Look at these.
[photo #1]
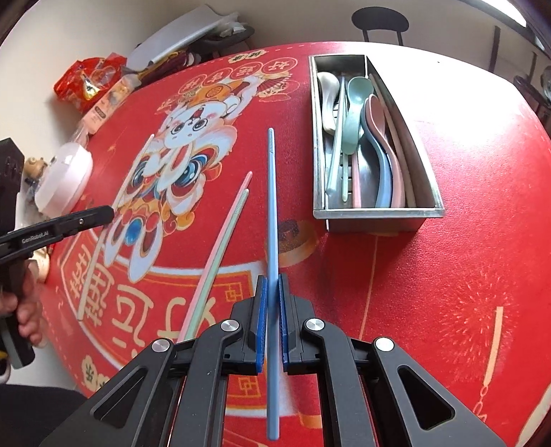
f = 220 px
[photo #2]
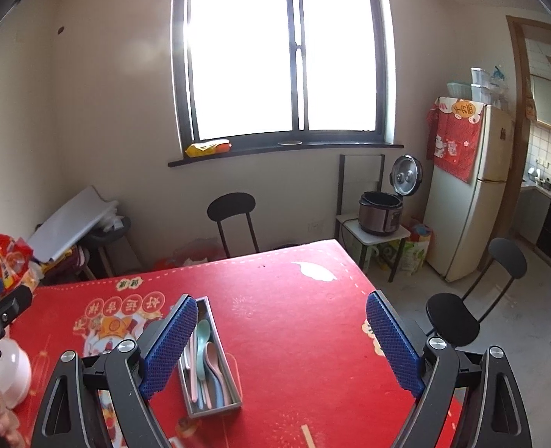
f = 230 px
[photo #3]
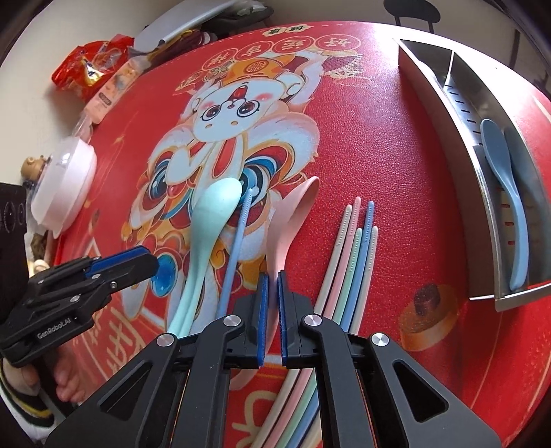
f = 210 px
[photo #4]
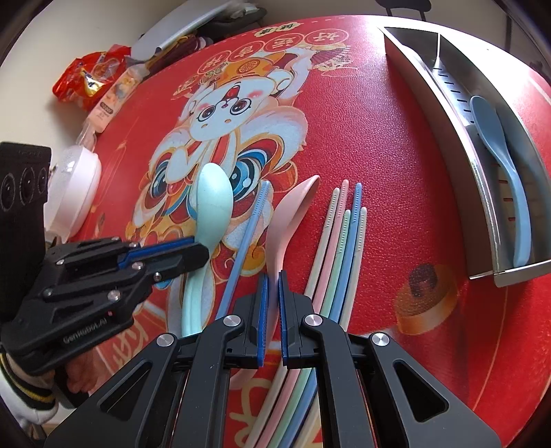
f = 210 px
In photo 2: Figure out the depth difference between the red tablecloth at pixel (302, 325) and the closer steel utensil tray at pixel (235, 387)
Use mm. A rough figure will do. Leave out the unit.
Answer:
164
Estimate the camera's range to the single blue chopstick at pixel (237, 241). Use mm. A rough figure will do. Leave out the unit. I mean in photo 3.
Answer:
156
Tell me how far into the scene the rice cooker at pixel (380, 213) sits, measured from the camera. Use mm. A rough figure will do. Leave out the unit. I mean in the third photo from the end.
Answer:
1251
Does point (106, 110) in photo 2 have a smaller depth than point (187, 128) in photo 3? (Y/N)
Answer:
N
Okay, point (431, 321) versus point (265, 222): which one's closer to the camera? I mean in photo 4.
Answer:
point (431, 321)
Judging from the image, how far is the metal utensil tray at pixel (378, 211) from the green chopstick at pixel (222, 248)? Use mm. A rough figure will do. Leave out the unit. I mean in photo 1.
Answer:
136
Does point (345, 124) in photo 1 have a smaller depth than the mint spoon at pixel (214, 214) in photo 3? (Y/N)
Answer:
N
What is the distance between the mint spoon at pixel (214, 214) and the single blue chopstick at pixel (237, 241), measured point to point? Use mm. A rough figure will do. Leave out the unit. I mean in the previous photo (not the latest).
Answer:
27
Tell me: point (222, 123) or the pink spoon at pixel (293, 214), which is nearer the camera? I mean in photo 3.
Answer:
pink spoon at pixel (293, 214)
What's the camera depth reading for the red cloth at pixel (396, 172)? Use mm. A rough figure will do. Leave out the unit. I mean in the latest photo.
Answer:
129
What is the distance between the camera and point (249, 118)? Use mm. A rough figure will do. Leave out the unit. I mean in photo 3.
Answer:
201
